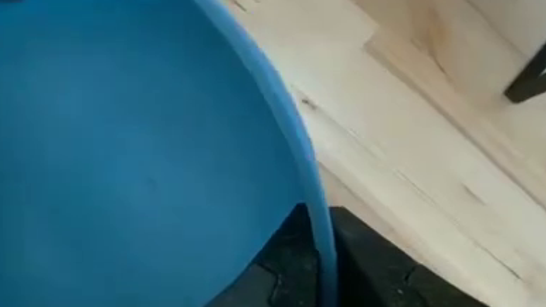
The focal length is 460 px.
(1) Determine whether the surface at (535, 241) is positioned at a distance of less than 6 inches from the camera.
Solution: No.
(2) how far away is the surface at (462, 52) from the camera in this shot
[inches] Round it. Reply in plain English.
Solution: The camera sees the surface at (462, 52) at a depth of 12 inches.
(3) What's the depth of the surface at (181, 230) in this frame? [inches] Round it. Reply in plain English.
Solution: The distance between the lens and the surface at (181, 230) is 5 inches.
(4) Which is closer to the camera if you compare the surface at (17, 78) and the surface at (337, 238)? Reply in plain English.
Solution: From the camera's viewpoint, the closer of the surface at (17, 78) and the surface at (337, 238) is the surface at (337, 238).
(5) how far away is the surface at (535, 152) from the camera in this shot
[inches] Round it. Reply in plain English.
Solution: Relative to the camera, the surface at (535, 152) sits at a depth of 12 inches.
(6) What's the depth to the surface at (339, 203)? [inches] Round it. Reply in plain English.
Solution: The depth of the surface at (339, 203) is 12 inches.
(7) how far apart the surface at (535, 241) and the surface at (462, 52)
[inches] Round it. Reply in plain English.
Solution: A straight line from the surface at (535, 241) to the surface at (462, 52) would be 5 inches long.
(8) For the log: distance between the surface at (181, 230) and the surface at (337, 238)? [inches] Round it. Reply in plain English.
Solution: The direct distance between the surface at (181, 230) and the surface at (337, 238) works out to 2 inches.
